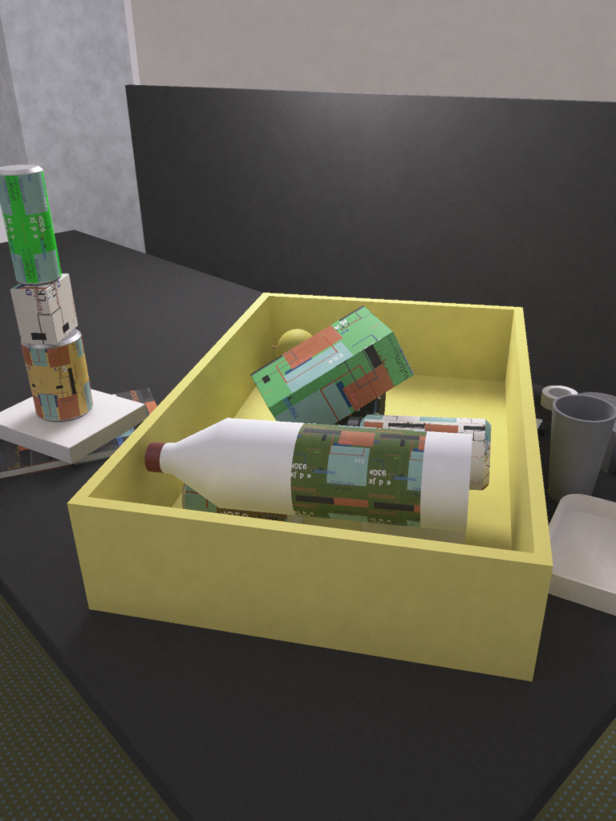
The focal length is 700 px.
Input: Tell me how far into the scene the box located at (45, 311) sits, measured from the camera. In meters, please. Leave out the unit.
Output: 0.848
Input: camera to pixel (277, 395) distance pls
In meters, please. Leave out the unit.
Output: 0.799
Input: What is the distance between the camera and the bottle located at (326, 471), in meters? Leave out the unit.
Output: 0.618
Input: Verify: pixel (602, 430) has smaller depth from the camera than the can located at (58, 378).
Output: Yep
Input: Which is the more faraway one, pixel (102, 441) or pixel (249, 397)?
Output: pixel (249, 397)
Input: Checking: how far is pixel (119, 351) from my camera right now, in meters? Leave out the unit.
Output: 1.230
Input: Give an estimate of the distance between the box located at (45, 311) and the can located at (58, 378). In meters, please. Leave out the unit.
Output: 0.090
